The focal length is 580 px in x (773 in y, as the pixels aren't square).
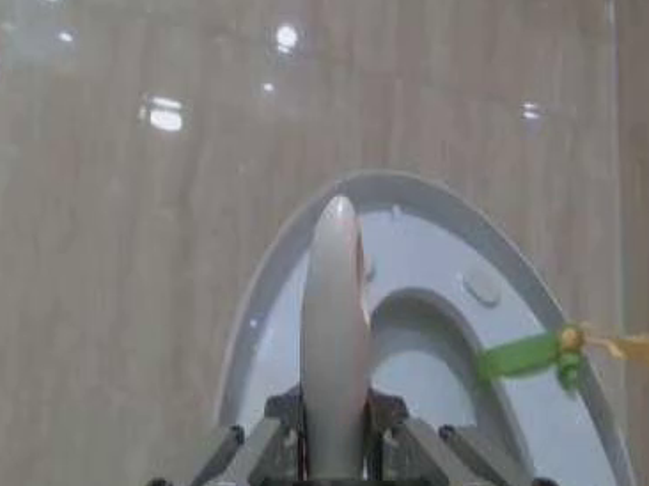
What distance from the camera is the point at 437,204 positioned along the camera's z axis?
0.63m

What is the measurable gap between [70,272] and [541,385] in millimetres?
589

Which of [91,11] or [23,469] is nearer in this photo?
[23,469]

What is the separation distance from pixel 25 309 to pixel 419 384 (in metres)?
0.51

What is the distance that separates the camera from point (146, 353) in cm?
76.6

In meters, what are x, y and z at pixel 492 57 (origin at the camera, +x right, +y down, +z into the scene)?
(0.276, -0.232, 0.966)

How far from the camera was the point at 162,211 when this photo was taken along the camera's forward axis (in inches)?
31.48

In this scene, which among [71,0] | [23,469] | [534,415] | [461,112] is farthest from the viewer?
[461,112]

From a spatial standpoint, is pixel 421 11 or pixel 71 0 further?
pixel 421 11

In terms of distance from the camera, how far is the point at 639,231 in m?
0.95

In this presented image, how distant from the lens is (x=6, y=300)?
0.73 meters

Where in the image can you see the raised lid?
(518,387)

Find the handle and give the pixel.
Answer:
(332, 334)

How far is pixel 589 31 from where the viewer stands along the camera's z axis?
1023mm

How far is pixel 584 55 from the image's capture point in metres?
1.01

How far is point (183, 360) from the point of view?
2.546ft

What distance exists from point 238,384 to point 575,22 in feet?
2.73

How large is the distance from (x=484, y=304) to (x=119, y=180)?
0.51 meters

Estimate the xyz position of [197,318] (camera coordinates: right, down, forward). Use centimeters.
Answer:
(-17.9, 7.8, 79.0)
